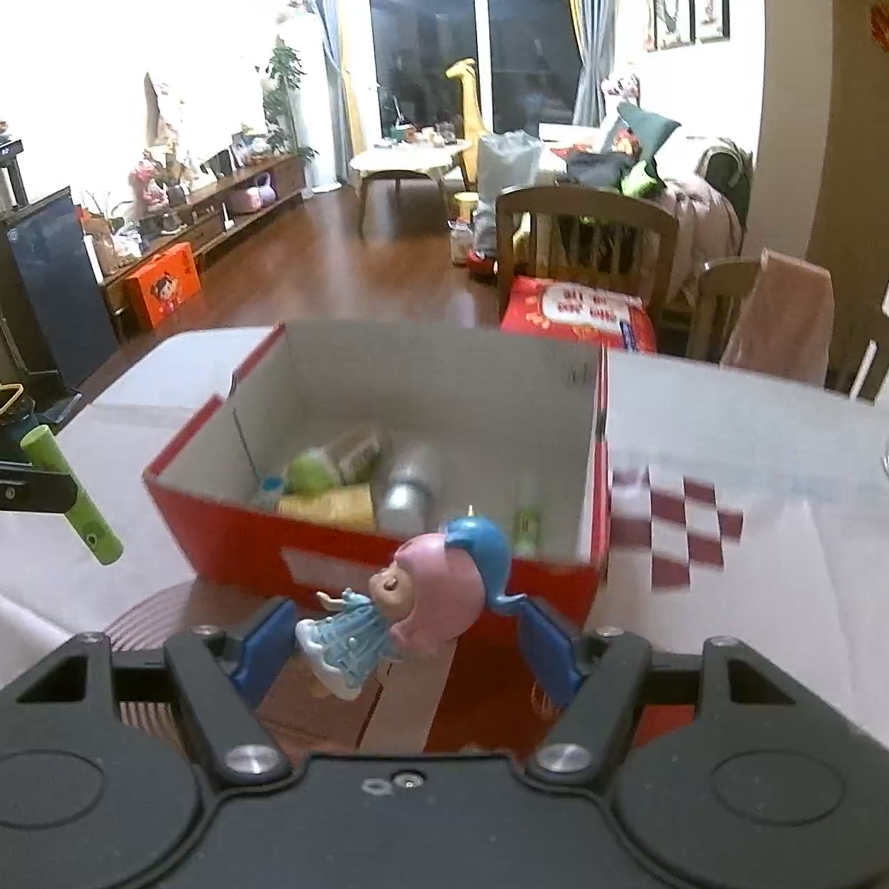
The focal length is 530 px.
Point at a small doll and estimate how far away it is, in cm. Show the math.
Pixel: (439, 580)
Opposite edges: (308, 660), (508, 548)
Size in pixels = sqrt((508 - 308)^2 + (660 - 548)^2) = 229 px
Actual size: about 6.0 cm
Depth = focal length * actual size / size in pixels = 530 * 6.0 / 229 = 13.9 cm
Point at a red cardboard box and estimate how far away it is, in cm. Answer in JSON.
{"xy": [505, 407], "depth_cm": 44.9}
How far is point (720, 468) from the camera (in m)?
0.43
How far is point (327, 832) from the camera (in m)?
0.04
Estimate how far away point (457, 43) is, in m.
3.40
